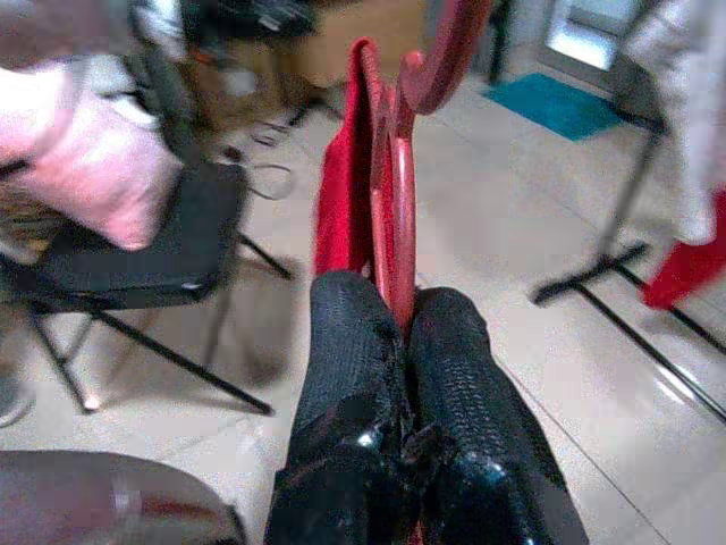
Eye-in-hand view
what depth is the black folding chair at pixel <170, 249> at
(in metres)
About 0.844 metres from the camera.
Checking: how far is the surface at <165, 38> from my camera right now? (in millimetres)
I'd estimate 350 millimetres.
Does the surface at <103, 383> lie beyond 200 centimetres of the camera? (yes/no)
no
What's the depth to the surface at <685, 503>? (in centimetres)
I'd estimate 81.1 centimetres.
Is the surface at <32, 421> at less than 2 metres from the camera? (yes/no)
yes
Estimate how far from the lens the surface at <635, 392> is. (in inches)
Roughly 37.1 inches.
